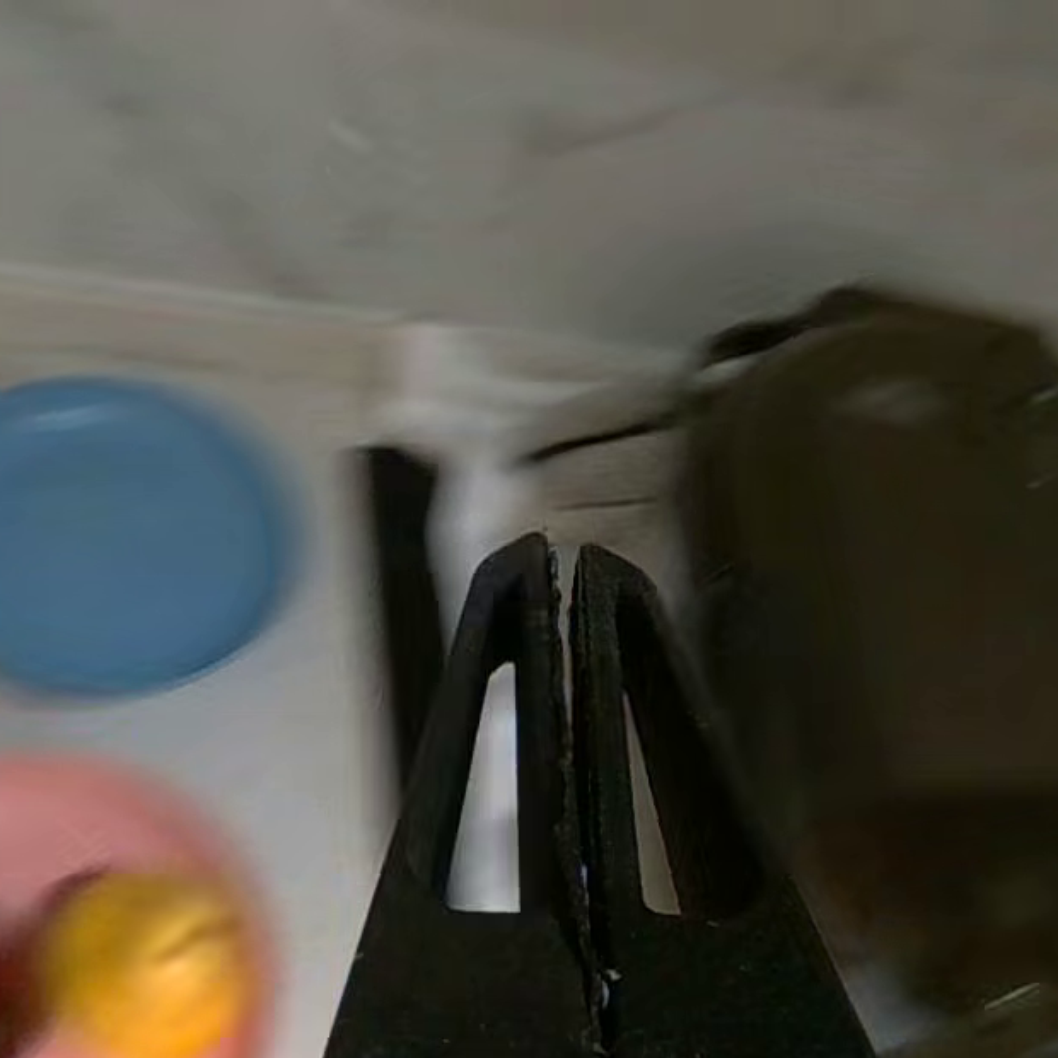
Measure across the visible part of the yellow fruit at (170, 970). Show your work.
Real size ≈ 8.2 cm
Edges: (43, 970), (251, 970)
Size in the image = 251 − 43 = 208 px
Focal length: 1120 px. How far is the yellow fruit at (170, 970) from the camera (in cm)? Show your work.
Depth = focal length × real size / size in the image = 1120 × 8.2 / 208 = 44.2 cm
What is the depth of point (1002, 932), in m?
0.358
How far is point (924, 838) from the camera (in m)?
0.367
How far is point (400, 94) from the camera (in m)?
0.541
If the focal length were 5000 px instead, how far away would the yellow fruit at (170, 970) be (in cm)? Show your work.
Depth = focal length × real size / size in the image = 5000 × 8.2 / 208 = 197.1 cm
